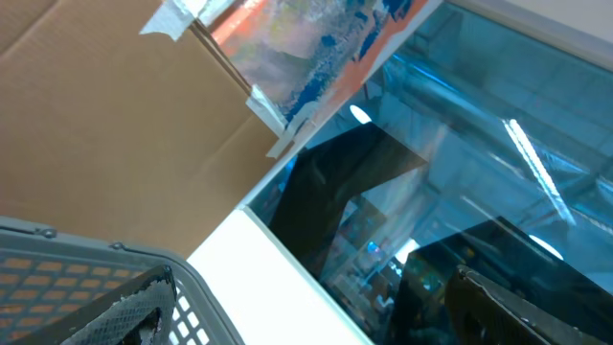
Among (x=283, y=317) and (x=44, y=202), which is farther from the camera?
(x=283, y=317)

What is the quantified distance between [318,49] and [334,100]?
19.6 cm

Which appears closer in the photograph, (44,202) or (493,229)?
(44,202)

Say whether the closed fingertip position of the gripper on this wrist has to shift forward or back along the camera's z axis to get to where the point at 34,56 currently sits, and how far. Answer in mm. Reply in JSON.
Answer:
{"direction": "forward", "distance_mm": 270}

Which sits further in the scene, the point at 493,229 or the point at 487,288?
the point at 493,229

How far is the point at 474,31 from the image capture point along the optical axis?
1010 millimetres

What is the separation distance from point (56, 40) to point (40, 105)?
0.295 feet

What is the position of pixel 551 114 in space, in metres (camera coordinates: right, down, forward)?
(0.679, -0.164, 0.862)

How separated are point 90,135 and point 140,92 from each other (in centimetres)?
9.9

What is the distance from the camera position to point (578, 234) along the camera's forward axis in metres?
0.73

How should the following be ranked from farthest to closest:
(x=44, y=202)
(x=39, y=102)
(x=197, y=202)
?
(x=197, y=202), (x=44, y=202), (x=39, y=102)

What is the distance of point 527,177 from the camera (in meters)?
0.80

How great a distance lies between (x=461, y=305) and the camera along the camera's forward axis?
0.284 feet

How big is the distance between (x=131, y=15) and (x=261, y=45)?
0.779 ft

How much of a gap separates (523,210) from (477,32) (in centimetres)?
59.9

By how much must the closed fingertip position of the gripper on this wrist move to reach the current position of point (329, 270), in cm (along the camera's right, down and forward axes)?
(5.5, 21.5, 69.8)

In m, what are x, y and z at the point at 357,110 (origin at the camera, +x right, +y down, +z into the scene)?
(0.153, -0.194, 0.973)

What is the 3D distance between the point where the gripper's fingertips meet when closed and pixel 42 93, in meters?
0.47

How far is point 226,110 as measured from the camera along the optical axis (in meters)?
0.63

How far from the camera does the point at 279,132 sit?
0.80 metres

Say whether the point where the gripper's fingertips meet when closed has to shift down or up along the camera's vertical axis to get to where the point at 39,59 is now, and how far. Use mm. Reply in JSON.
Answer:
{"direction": "up", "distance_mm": 170}

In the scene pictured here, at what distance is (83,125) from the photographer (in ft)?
1.49

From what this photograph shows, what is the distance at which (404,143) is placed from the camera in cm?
89.4

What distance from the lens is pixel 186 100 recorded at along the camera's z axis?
0.55 m

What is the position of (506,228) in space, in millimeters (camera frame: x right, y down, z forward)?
(480, 135, 750)

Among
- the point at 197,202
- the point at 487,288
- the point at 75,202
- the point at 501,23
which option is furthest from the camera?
the point at 501,23

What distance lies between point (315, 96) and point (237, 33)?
0.31 meters
